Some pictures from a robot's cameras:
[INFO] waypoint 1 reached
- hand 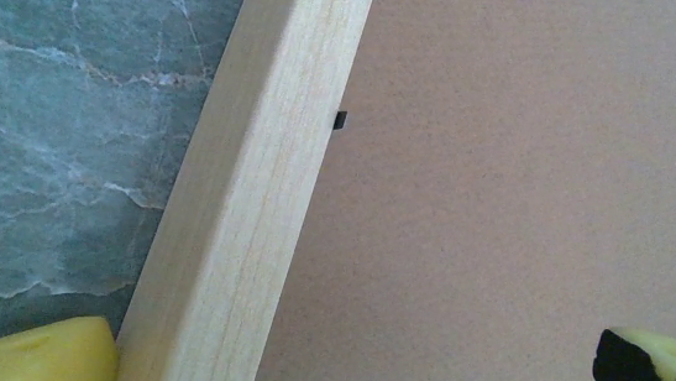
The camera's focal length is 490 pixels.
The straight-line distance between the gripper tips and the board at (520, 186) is 0.12m.
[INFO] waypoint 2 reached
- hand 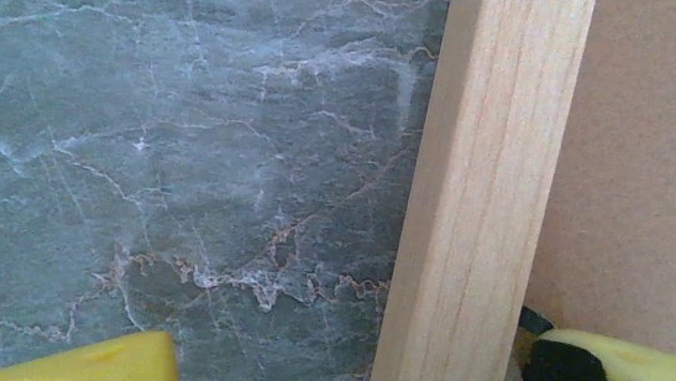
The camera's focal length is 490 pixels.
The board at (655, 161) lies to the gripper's right.
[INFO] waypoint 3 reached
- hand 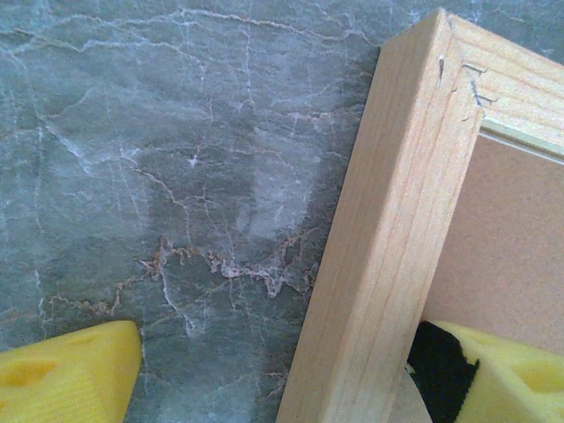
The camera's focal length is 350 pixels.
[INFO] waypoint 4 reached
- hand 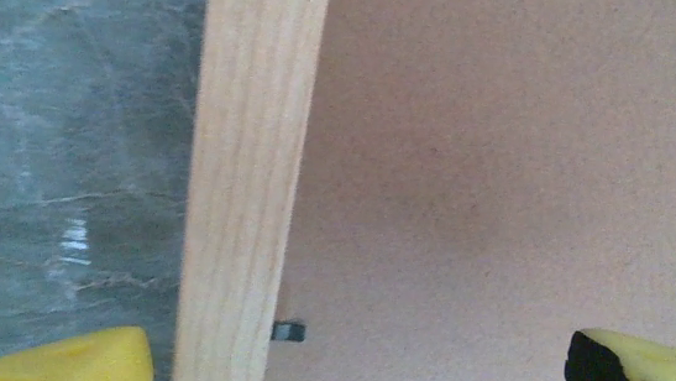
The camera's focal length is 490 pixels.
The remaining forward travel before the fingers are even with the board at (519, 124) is 0.04m.
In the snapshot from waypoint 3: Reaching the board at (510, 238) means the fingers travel 0.07m right, 0.02m up and 0.03m forward.
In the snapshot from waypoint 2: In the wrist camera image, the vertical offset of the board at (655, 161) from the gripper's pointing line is 0.03m up.
